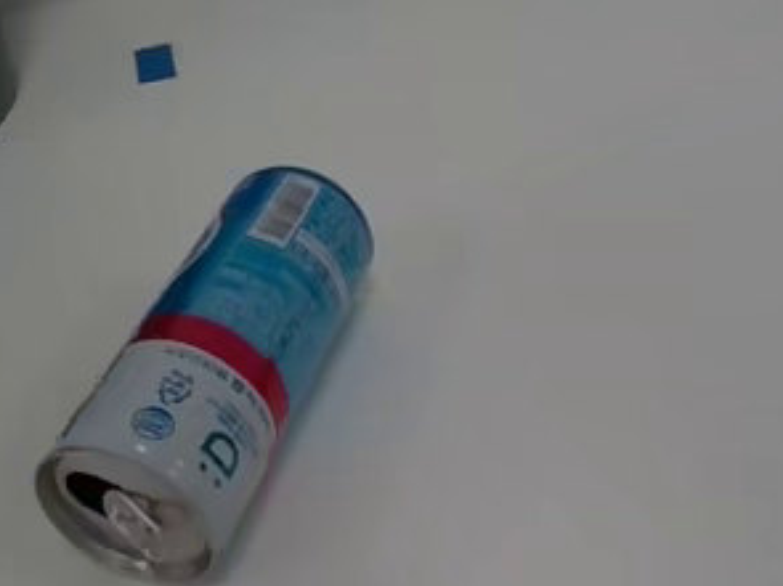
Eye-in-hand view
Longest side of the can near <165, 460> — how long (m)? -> roughly 0.136 m
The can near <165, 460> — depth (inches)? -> roughly 10.1 in
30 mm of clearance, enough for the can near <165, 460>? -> no
